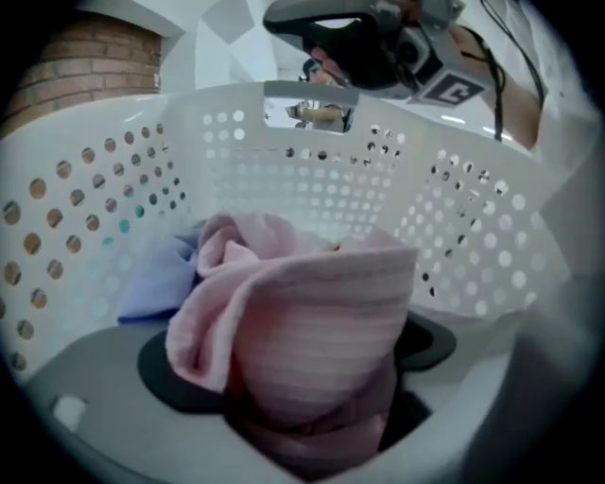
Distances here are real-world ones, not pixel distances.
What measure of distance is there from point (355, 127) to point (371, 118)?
0.017 m

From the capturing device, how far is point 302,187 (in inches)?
5.59

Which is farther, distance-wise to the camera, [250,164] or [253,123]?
[250,164]

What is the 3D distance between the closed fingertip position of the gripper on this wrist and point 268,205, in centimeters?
10.7

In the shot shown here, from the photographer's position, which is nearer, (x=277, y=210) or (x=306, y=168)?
(x=306, y=168)

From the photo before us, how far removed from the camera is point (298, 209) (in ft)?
0.516

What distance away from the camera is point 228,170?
126 mm

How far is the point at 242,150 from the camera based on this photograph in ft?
0.380

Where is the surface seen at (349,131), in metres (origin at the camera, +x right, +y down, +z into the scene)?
(0.040, -0.092, 0.107)

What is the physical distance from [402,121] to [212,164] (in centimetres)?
18.8

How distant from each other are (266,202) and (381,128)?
0.137 m

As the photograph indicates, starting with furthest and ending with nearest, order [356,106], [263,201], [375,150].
[263,201] → [375,150] → [356,106]

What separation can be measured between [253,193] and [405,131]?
0.540 ft

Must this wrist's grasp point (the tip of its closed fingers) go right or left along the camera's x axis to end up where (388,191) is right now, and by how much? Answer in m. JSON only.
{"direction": "right", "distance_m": 0.087}

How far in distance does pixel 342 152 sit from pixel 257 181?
0.088 metres

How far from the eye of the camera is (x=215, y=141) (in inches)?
4.21

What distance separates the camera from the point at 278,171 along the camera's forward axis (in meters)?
0.131

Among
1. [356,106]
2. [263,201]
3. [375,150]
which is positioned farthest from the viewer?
[263,201]

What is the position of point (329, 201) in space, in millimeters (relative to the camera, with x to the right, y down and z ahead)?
(28, -37, 152)

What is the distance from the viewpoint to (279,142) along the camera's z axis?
11.4cm

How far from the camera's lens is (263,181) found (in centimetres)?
13.6

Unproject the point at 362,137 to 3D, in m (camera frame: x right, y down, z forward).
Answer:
(0.053, -0.089, 0.109)

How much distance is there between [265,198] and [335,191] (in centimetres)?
7.5

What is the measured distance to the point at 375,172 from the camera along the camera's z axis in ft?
0.428

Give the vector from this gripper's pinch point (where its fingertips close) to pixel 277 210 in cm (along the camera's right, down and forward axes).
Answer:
(-3.8, -8.2, 4.7)

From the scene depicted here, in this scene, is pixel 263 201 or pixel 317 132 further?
pixel 263 201
